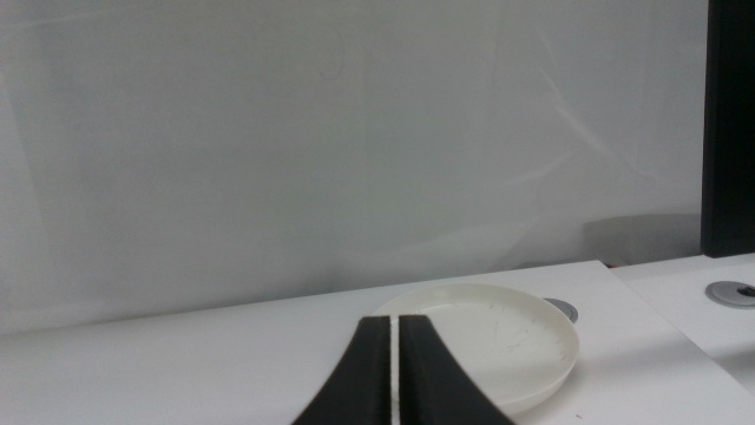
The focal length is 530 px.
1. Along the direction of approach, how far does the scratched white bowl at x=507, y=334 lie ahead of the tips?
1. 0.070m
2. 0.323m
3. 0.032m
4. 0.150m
2.
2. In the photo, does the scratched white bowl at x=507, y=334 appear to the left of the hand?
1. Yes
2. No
2.
